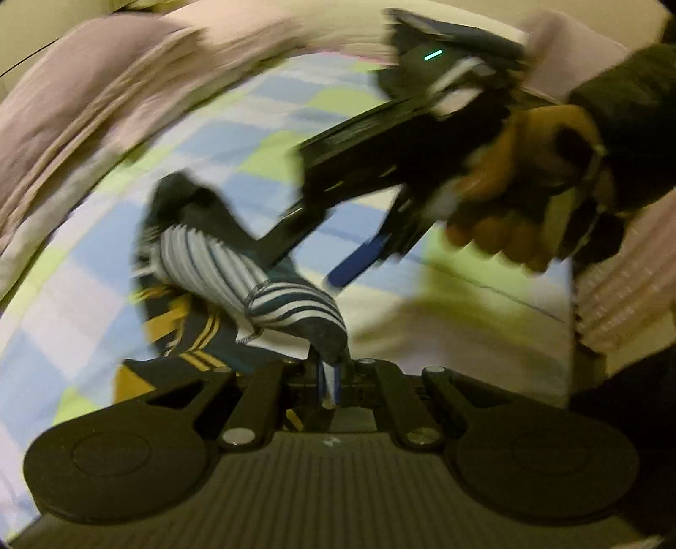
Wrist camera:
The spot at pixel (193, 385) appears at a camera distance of 8.9 cm.
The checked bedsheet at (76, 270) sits 34.2 cm from the camera.
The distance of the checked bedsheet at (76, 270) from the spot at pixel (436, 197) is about 45.9 cm.
